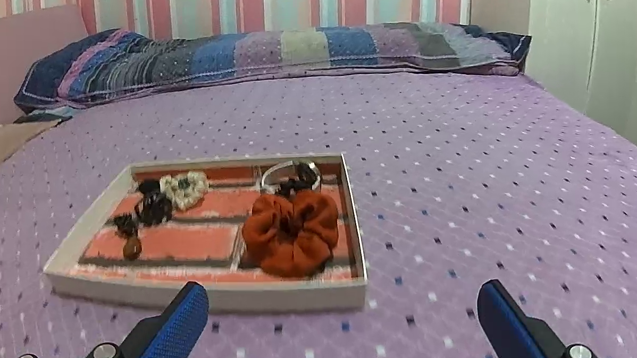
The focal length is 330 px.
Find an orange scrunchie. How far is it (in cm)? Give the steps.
Pixel: (291, 236)
Edge pixels: (242, 235), (338, 233)
Apparent span = √((338 - 242)² + (235 - 233)²) = 96 px
Physical span ≈ 8.7 cm
Depth = focal length × physical span / apparent span = 330 × 8.7 / 96 = 29.9 cm
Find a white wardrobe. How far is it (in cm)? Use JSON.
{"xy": [592, 71], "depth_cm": 111.5}
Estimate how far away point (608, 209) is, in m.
0.359
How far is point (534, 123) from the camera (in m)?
0.651
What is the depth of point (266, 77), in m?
1.032
